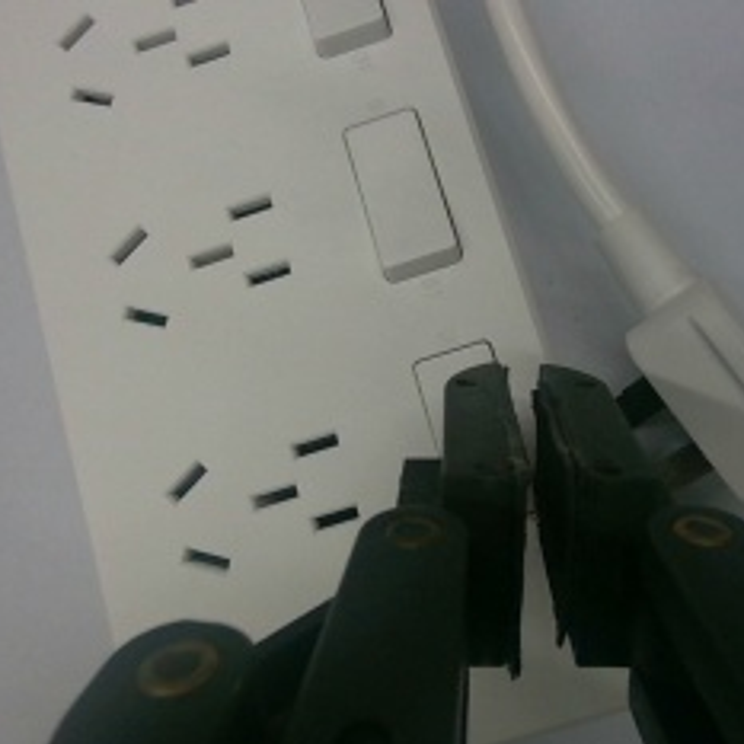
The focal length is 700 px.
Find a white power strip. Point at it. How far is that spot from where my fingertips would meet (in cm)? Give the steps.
Where the fingertips would meet: pixel (513, 422), depth: about 11.2 cm
White power strip: pixel (279, 279), depth: about 12.2 cm
Ahead = object depth - fingertip depth = 12.2 - 11.2 = 1.0 cm
Right of the fingertips: about -4.0 cm
Down from the fingertips: about -2.5 cm
Total distance = sqrt(ahead^2 + right^2 + down^2) = sqrt(1.0^2 + (-4.0)^2 + (-2.5)^2) = 4.8 cm
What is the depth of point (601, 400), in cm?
8.7
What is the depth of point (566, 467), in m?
0.076
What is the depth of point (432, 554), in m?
0.067
